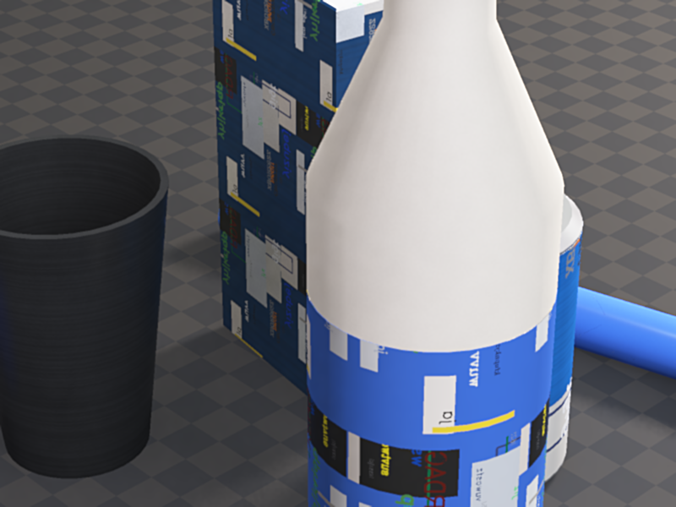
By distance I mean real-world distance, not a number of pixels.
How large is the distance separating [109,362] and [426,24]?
24.7 centimetres

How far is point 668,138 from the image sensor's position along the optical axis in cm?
101.6

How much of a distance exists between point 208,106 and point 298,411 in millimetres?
289

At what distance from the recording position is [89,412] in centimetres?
74.5

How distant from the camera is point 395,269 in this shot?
554 mm

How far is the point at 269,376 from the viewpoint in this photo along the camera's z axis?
82.4 cm

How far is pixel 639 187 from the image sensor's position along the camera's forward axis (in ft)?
3.18

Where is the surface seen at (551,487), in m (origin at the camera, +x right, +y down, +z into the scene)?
(0.082, 0.090, 0.758)

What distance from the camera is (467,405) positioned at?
22.68 inches

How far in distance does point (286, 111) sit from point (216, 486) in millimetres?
147

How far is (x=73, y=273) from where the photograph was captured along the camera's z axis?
2.312 feet

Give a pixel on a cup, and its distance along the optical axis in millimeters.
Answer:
(79,301), 712 millimeters

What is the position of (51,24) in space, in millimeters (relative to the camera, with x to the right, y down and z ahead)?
(-166, -133, 1141)

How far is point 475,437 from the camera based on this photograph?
0.58m

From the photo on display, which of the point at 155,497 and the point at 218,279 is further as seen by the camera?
the point at 218,279

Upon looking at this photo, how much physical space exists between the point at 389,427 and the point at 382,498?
27mm

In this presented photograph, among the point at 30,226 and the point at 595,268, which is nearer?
the point at 30,226

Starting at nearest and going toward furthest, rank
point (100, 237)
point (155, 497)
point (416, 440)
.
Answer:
1. point (416, 440)
2. point (100, 237)
3. point (155, 497)
